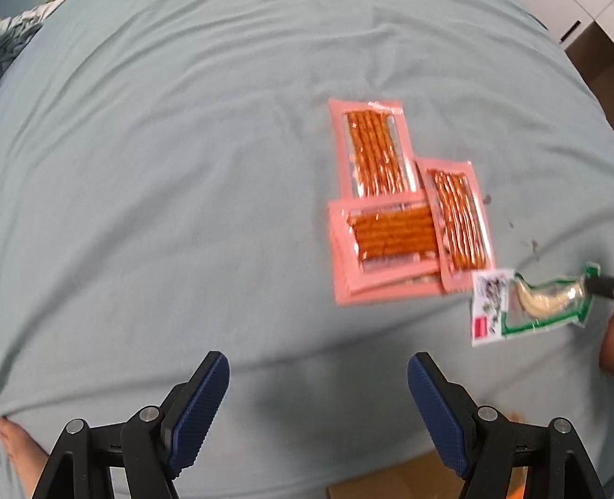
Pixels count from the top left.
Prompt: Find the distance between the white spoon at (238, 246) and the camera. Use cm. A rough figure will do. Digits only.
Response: white spoon not visible

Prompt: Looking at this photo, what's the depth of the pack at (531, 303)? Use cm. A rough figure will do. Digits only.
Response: 20

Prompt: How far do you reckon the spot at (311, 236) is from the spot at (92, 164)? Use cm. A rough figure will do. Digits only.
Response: 23

